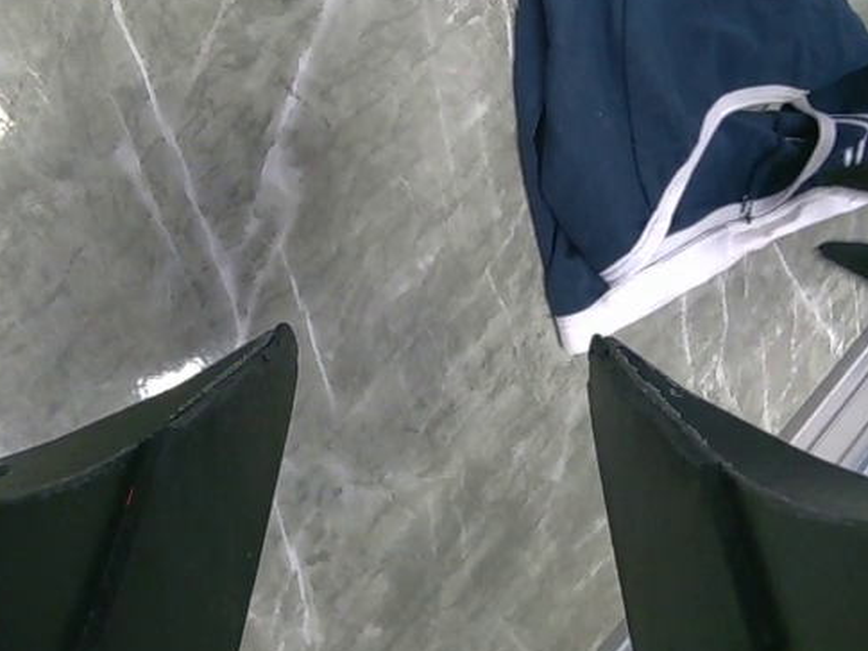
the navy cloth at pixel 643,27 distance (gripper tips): 17.6 cm
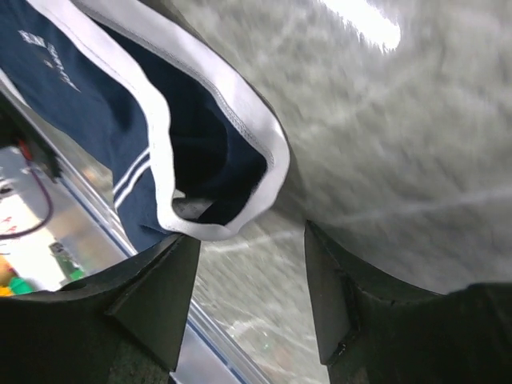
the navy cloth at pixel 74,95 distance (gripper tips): 11.0 cm
